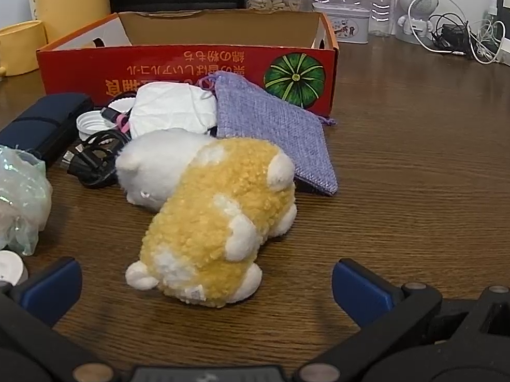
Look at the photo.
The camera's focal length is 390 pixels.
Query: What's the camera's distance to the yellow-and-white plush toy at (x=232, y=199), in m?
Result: 0.184
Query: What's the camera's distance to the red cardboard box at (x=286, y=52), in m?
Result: 0.342
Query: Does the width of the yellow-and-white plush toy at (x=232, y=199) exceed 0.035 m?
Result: Yes.
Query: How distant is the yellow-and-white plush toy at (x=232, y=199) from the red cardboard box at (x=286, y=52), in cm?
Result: 20.9
